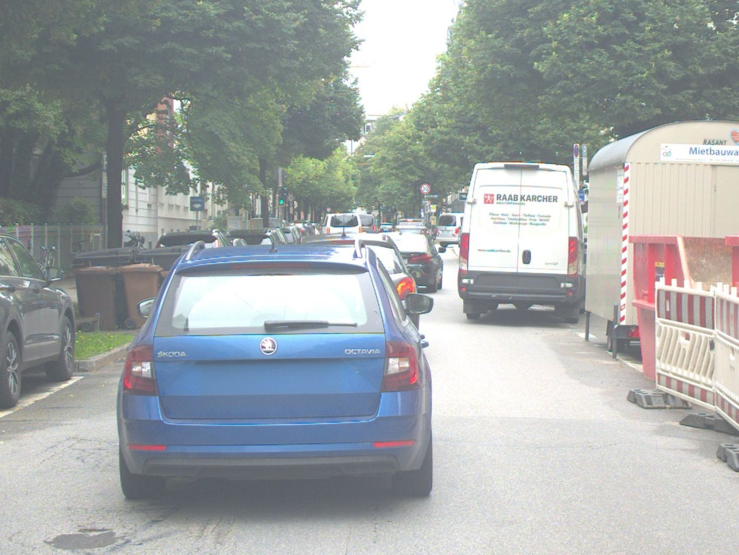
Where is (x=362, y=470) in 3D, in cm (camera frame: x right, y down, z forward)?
(-3, 95, 874)

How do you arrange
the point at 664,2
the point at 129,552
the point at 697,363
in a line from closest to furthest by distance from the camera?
the point at 129,552 < the point at 697,363 < the point at 664,2

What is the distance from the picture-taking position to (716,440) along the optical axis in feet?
42.4

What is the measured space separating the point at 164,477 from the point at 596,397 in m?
8.17

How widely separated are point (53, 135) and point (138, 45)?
22243 millimetres

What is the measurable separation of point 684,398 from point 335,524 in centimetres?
701

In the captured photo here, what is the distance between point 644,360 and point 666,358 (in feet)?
9.85

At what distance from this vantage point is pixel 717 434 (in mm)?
13464

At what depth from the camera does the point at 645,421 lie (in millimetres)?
14522

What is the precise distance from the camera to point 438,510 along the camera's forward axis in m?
9.40

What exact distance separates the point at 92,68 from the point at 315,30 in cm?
422

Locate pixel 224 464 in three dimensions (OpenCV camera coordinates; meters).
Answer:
(-0.72, 0.92, 8.72)

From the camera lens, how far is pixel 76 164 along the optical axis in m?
50.5

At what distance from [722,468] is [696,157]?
10.1m

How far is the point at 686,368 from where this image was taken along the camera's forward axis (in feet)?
50.4

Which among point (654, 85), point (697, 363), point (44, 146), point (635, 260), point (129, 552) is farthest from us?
point (44, 146)

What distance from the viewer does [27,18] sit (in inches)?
963

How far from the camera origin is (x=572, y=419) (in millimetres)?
14274

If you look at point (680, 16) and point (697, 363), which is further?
point (680, 16)

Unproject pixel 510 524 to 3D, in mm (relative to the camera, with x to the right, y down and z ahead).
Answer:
(729, 1268, 9082)

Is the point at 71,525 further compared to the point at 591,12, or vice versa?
the point at 591,12

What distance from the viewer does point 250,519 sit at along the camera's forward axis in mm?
9263

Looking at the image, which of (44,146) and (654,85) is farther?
(44,146)
